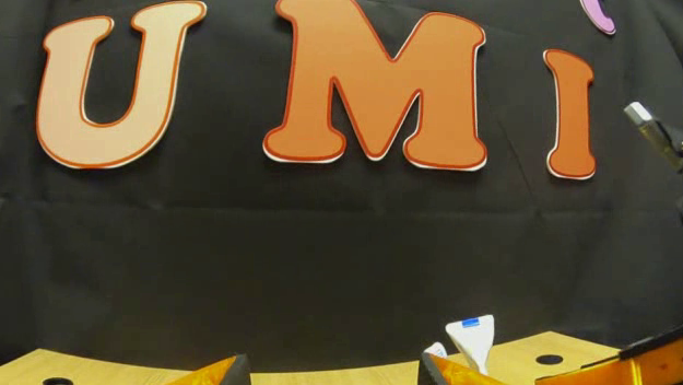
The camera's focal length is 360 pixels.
depth of the point at (540, 191) = 61.8 cm
the point at (626, 148) vs the point at (417, 179) nearer = the point at (417, 179)
closer one (the point at (256, 357), the point at (234, 374)) = the point at (234, 374)
depth to the point at (416, 273) = 56.4 cm
line length the point at (417, 179) to the point at (540, 191) = 28.0 cm
distance from camera to the point at (424, 335) = 57.5 cm
